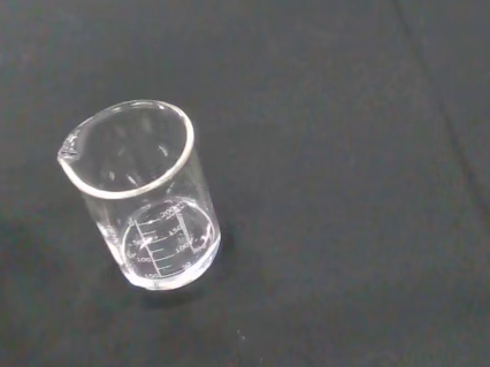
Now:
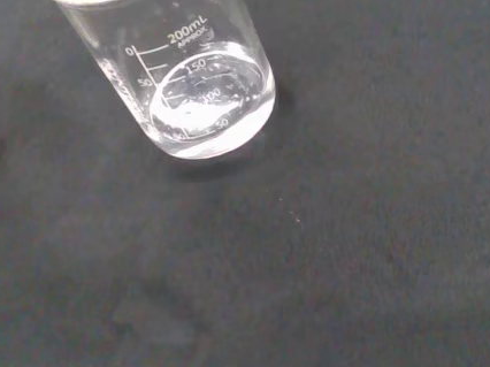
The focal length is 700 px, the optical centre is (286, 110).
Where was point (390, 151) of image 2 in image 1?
[306, 283]
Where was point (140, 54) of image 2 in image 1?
[139, 225]
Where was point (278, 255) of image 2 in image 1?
[231, 365]
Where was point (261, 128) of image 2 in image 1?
[211, 264]
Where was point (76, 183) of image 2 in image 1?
[64, 310]
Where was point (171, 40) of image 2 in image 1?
[161, 215]
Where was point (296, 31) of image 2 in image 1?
[230, 184]
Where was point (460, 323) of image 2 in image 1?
out of view
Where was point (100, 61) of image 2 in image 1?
[102, 226]
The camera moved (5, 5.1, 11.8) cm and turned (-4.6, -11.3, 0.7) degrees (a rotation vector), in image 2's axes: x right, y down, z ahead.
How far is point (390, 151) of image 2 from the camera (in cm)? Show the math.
Same point in image 1: (306, 283)
Lens distortion: small
Without the rotation = (306, 283) rotated by (4.6, 11.3, -0.7) degrees = (447, 227)
Parallax in y = 227 - 151 = 76 px
Pixels from centre = 227 - 110 = 117 px
Depth = (focal length × move down - pixels from centre × move ahead) / parallax = (700 × 5.1 - 117 × 11.8) / 76 = (3570 - 1380.6) / 76 = 2189.4 / 76 = 28.8 cm
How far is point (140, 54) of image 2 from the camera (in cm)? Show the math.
Same point in image 1: (139, 225)
Lens distortion: small
Without the rotation = (139, 225) rotated by (4.6, 11.3, -0.7) degrees = (281, 167)
Parallax in x = 281 - 140 = 141 px
Pixels from centre = 281 - 286 = -5 px
Depth = (focal length × move right - pixels from centre × move ahead) / parallax = (700 × 5 - (-5) × 11.8) / 141 = (3500 - (-59)) / 141 = 3559 / 141 = 25.2 cm
